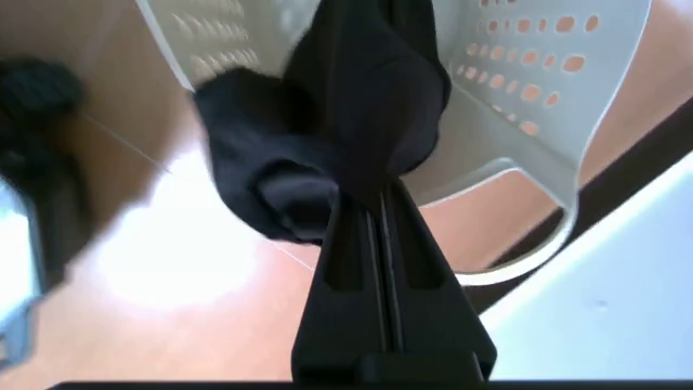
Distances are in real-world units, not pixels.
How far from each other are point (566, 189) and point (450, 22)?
1.157 ft

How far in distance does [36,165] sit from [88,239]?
1.031 feet

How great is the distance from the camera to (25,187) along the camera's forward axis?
0.39 meters

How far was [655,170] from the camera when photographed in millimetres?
588

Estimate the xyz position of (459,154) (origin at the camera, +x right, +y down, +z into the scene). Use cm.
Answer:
(12.5, -4.5, 38.3)

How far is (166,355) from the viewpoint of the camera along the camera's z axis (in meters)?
0.80

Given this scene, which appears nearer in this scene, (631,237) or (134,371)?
(631,237)

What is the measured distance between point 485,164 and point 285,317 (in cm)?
59.2

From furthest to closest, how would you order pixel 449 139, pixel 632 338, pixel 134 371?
pixel 134 371 → pixel 632 338 → pixel 449 139

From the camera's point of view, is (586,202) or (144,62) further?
(586,202)

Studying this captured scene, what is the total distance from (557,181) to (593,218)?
1.430 feet

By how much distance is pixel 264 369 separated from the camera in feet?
2.76

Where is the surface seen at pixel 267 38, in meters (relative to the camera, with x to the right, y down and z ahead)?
(-0.113, -0.230, 0.515)

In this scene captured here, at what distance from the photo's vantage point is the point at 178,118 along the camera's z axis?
1.958 ft

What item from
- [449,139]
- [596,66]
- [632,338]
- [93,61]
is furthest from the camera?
[93,61]

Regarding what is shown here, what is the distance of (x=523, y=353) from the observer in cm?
58.5

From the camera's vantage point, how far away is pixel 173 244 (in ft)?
2.26

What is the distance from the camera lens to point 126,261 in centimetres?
69.9

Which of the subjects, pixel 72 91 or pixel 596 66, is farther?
pixel 72 91

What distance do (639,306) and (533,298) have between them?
0.528ft

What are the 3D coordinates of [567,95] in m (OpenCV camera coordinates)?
(0.203, -0.091, 0.318)

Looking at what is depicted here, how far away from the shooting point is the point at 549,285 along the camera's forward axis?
62.1cm

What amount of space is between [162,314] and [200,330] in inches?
3.46
